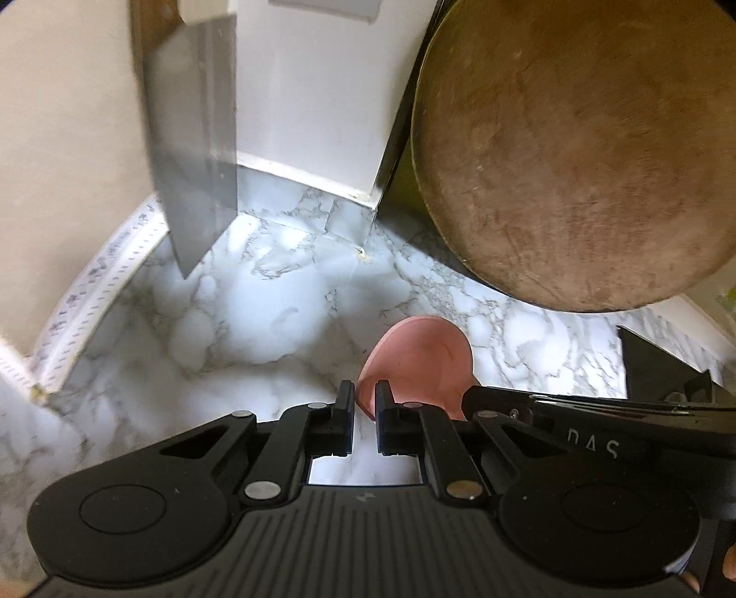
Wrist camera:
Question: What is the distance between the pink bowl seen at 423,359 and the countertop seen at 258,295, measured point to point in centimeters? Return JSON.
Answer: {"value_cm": 15.1}

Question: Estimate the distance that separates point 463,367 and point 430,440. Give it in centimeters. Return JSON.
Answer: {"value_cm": 10.3}

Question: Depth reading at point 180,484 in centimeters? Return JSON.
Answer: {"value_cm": 5.6}

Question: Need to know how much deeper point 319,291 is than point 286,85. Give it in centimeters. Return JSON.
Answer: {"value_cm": 6.8}

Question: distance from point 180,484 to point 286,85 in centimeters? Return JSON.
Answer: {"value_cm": 25.9}

